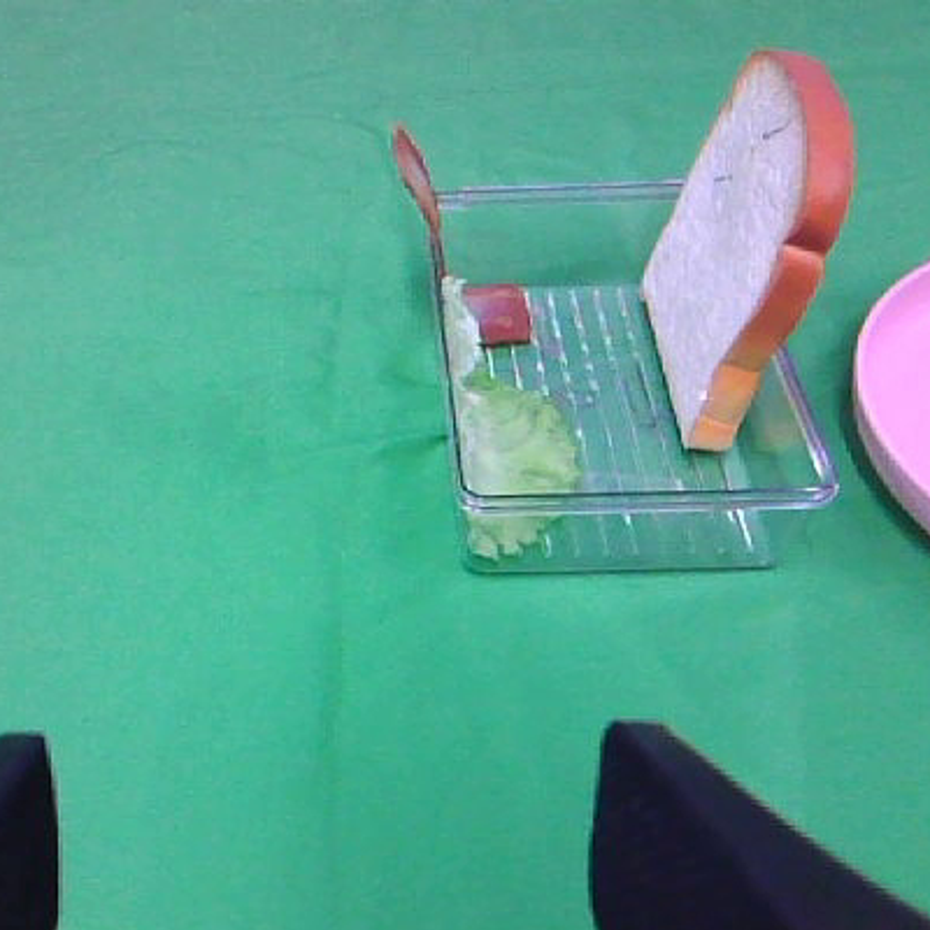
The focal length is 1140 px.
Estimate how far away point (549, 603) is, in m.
0.434
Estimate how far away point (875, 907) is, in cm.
8.3
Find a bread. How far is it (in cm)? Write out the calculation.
Pixel: (733, 273)
Endpoints: (672, 403), (827, 70)
Span in the image = √((827 - 672)² + (403 - 70)²) = 367 px
Real span ≈ 13.8 cm
Distance = focal length · real span / span in the image = 1140 · 13.8 / 367 = 42.9 cm
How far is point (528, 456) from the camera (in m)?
0.477
